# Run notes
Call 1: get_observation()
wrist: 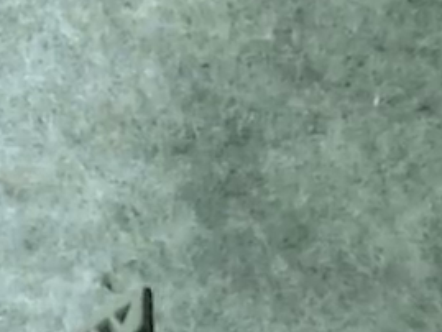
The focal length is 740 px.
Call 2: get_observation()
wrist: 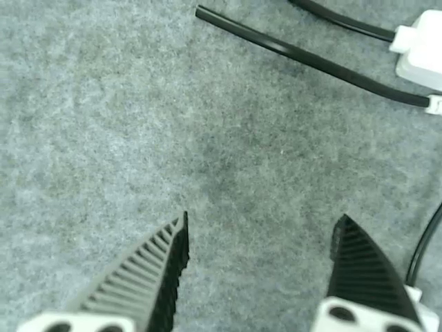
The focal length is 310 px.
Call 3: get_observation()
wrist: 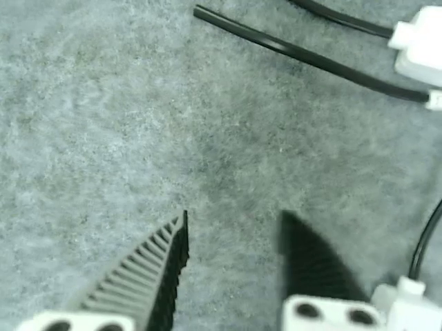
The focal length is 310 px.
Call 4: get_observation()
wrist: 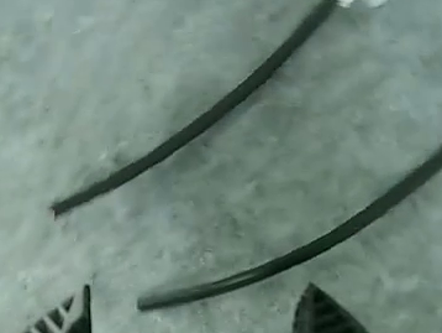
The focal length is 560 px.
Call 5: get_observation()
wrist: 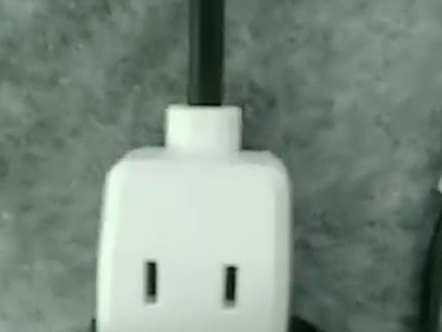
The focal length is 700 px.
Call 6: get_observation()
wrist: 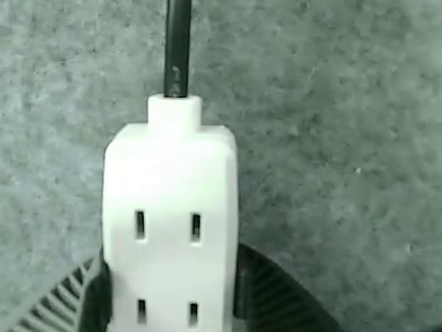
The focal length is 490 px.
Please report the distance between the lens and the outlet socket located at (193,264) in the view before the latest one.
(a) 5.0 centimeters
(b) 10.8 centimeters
b

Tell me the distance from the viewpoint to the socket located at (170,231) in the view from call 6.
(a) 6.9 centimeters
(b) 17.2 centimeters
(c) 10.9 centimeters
c

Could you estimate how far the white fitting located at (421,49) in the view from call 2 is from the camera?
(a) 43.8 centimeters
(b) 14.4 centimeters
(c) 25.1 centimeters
b

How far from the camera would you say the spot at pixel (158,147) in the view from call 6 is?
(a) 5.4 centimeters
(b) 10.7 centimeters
b

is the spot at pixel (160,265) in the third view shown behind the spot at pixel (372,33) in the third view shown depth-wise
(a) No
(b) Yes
a

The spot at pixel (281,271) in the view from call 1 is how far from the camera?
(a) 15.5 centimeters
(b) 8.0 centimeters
a

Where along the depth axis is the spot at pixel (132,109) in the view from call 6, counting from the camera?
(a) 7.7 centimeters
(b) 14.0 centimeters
b

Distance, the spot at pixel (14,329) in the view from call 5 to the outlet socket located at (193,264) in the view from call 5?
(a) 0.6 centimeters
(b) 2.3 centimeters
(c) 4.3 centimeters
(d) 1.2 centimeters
c

